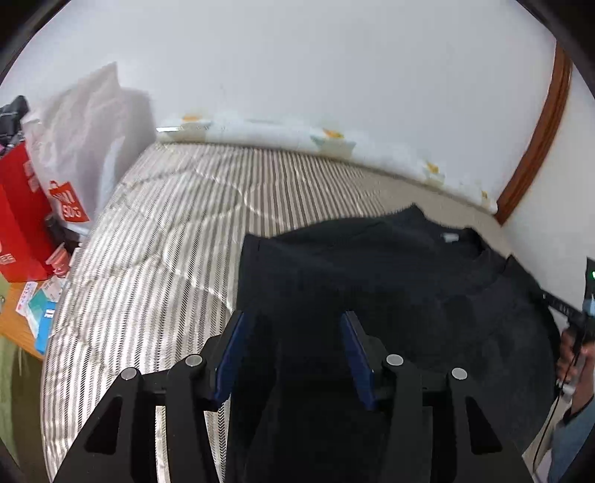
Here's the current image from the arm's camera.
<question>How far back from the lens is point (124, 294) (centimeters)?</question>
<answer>12.8</answer>
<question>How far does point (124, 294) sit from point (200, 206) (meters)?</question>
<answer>0.109</answer>
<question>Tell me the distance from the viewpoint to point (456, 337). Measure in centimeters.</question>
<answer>15.2</answer>
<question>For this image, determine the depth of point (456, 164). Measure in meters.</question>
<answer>0.373</answer>
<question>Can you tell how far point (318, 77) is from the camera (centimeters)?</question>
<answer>25.9</answer>
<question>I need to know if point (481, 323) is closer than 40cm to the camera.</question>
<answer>yes</answer>
